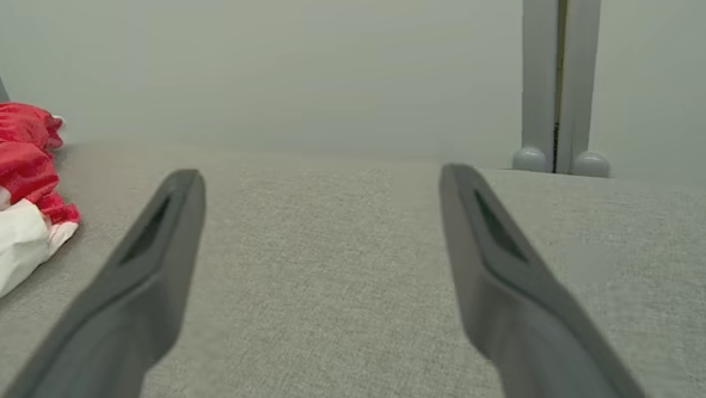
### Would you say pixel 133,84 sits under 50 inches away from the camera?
Yes.

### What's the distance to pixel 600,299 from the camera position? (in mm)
About 315 millimeters.

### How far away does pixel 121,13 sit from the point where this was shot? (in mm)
About 879 millimeters.

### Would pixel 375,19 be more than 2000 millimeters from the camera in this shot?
No.

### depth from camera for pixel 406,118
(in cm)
About 78.7 centimeters.

